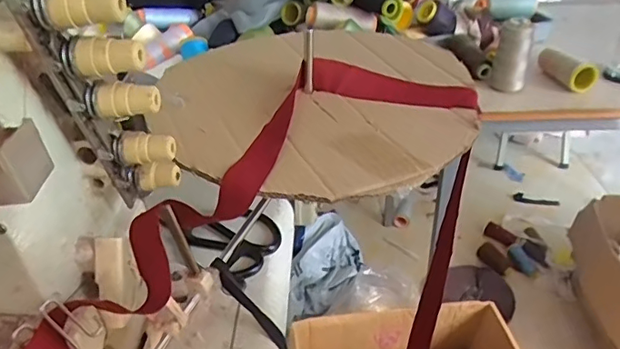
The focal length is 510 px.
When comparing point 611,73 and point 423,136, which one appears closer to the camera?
point 423,136

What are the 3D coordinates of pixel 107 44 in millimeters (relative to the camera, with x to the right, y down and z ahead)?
(-115, -74, 290)

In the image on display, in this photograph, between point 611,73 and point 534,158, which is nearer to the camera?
point 611,73

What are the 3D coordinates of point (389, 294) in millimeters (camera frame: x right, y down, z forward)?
(200, 301, 1285)

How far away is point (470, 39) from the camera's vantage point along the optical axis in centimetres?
88.7

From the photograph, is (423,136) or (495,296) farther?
(495,296)

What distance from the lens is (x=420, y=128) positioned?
1.545 ft

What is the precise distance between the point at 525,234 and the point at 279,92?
4.047ft

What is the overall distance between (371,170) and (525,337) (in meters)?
1.070

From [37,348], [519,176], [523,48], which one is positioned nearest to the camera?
[37,348]

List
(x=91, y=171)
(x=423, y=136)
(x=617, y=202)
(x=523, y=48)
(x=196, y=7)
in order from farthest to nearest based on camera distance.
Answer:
(x=617, y=202) → (x=196, y=7) → (x=523, y=48) → (x=423, y=136) → (x=91, y=171)

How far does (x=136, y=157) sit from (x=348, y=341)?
0.735 meters

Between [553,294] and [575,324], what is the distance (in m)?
0.093

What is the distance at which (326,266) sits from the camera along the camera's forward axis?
1311mm

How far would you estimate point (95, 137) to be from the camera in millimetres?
341

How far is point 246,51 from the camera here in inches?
24.49

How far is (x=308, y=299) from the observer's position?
1.267 m

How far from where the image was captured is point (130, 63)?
0.292 meters

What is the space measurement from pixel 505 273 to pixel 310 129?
3.788ft

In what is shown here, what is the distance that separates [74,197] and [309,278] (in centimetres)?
98.1

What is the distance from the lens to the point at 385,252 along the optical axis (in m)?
1.558

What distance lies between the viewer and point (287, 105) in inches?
19.19

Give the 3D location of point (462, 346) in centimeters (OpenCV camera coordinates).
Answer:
(30.3, 34.3, 101.6)
